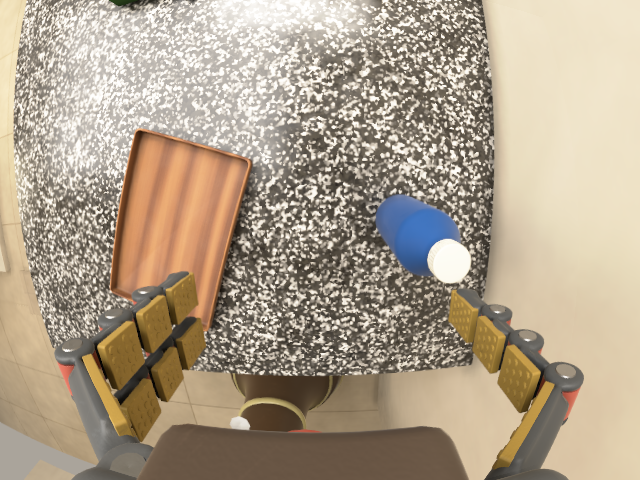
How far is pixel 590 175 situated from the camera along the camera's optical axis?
21.8 cm

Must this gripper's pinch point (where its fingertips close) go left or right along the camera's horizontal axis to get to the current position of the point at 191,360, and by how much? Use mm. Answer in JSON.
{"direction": "left", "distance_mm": 67}

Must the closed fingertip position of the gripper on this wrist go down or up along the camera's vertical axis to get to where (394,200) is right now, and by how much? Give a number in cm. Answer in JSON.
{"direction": "up", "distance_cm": 8.3}

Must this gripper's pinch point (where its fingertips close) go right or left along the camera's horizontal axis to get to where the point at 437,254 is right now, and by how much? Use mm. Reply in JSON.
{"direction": "right", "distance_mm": 85}

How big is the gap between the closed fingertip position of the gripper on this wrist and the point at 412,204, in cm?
19.9

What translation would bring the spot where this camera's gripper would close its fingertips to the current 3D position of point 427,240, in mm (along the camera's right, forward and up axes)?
(87, 100, 36)

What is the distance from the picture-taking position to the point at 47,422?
1.82 metres

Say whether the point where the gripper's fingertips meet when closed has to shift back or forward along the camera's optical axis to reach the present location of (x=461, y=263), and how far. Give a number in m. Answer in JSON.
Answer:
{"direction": "forward", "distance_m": 0.070}

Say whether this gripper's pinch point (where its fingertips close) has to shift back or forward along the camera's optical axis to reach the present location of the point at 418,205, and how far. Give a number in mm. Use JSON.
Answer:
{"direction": "forward", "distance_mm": 149}

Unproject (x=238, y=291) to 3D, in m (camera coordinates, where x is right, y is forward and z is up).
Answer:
(-0.117, 0.460, -0.074)

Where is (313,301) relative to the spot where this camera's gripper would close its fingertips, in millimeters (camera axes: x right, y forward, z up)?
(-11, 295, -51)

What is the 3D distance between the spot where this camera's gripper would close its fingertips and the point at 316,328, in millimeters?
319

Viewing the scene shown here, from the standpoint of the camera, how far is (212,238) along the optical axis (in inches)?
17.30

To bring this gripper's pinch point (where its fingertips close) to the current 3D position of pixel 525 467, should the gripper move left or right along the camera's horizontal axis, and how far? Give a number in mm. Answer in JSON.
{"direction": "right", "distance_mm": 46}

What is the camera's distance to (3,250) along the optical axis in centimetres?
142.6

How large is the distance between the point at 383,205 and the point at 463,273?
0.18 metres

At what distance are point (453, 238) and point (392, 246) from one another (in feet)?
0.21

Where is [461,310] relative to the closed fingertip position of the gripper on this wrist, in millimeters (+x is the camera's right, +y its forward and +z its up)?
(66, -18, 2)

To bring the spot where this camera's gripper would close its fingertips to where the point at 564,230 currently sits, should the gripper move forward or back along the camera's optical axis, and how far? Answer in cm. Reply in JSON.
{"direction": "forward", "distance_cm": 9.7}

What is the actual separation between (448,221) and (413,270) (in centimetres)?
5.5
